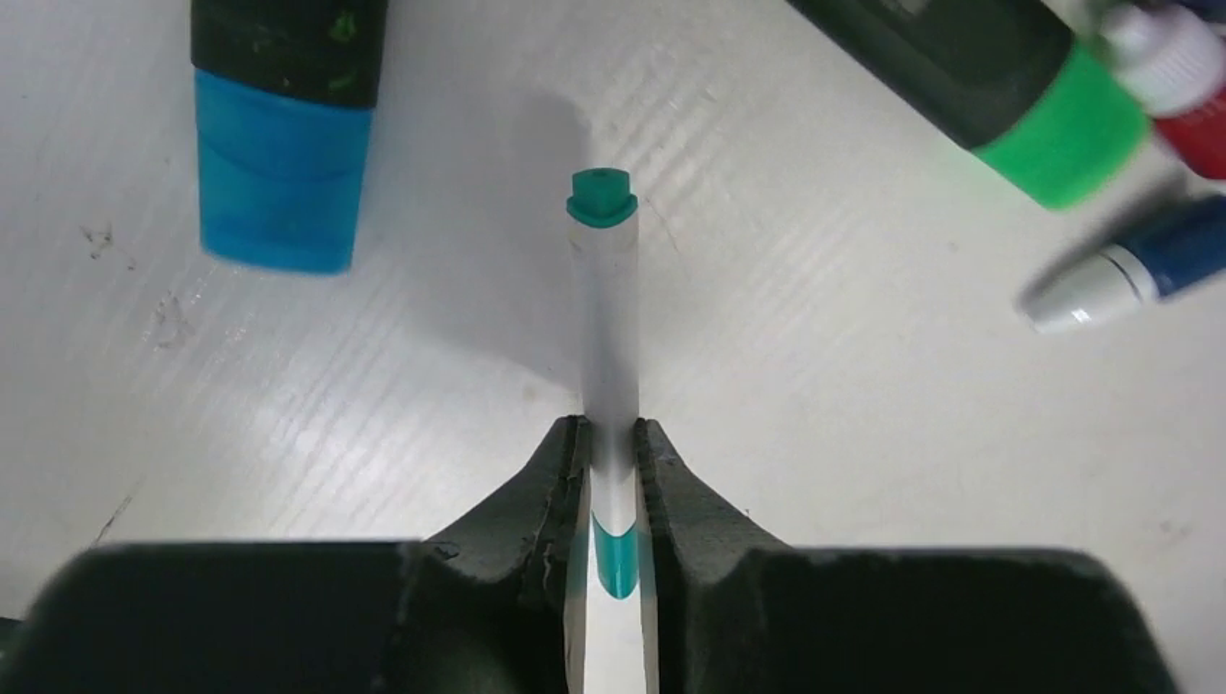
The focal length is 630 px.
gripper aperture needed for the blue-capped marker seen at (602, 206)?
0.012 metres.
